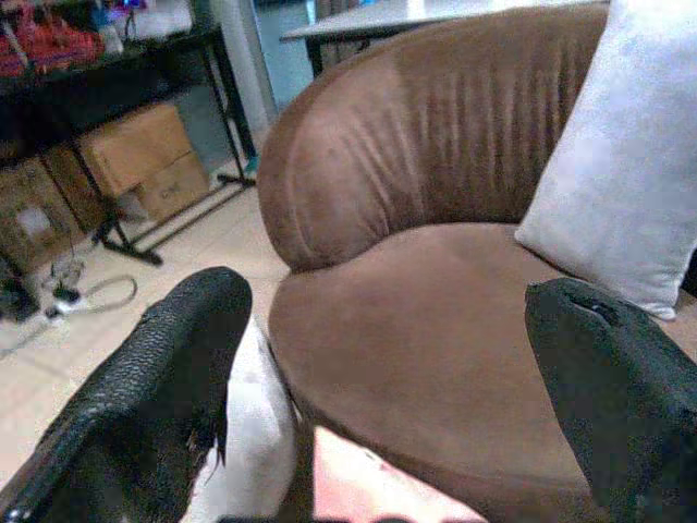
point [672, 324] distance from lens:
24 in.
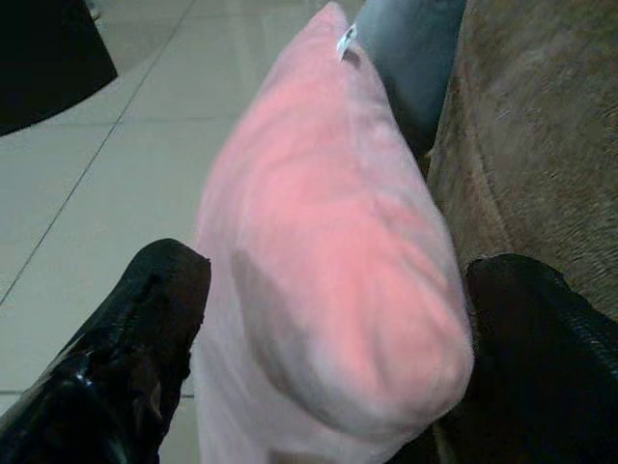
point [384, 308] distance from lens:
3 in.
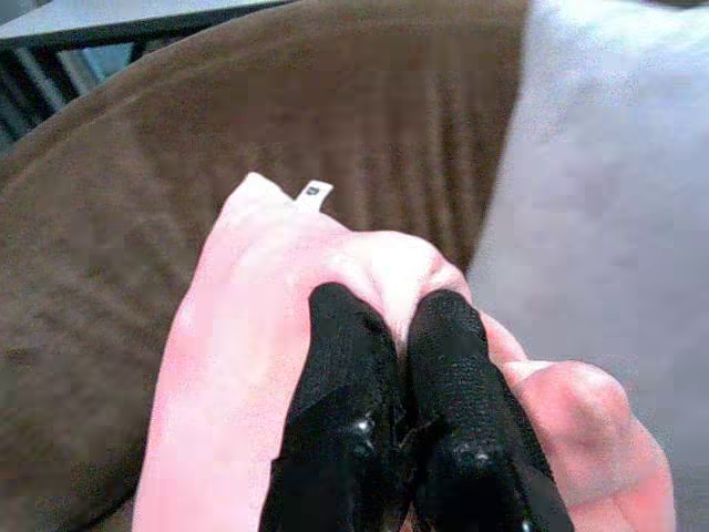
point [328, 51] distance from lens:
17 in.
